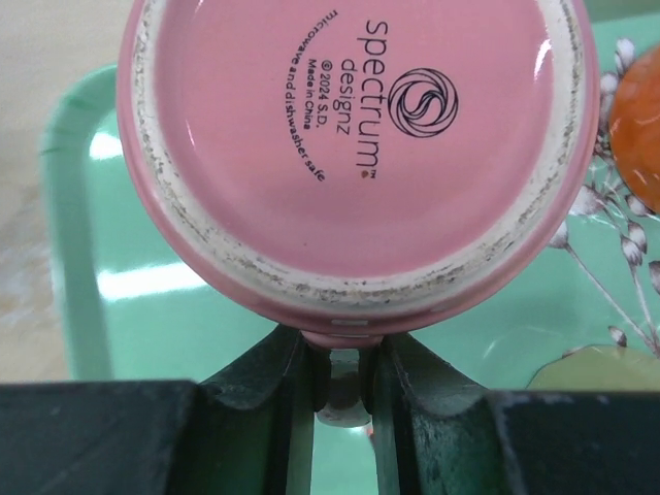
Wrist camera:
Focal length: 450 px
The tray at (x=109, y=339) is less than 0.4 metres from camera, true? Answer yes or no.
Yes
how far away is pixel (x=265, y=259) from the camera in this shot
Around 0.08 metres
How far is it from pixel (x=98, y=186) over to pixel (x=158, y=331)?
Around 0.08 metres
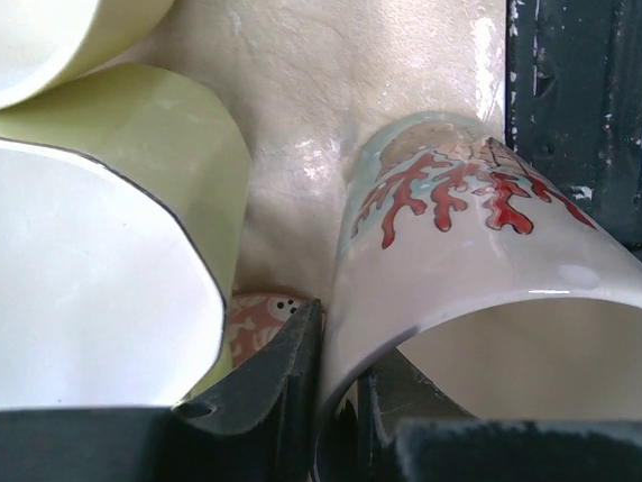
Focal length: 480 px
The pale green mug at (x=51, y=266) is less than 0.09 metres from camera, true? Answer yes or no.
No
how far away is pixel (x=186, y=151) from the camera in this shot
Around 0.13 metres
How far is it from the pale green mug at (x=51, y=266) over to the coral mug at (x=511, y=266)?
Around 0.12 metres
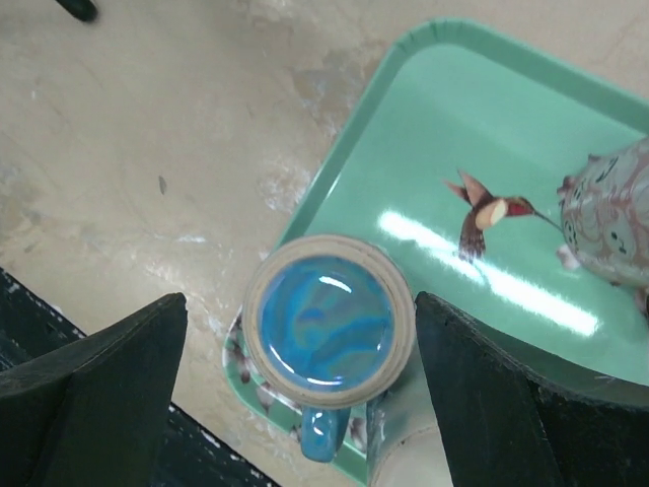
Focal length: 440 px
The tray at (x=432, y=113) is less than 0.5 metres from camera, true? Answer yes or no.
Yes
how far away is pixel (x=372, y=366) from the camera in this shot
Around 0.20 metres
How far is it from pixel (x=331, y=445) over to the tray at (x=432, y=113)?
Around 0.23 metres
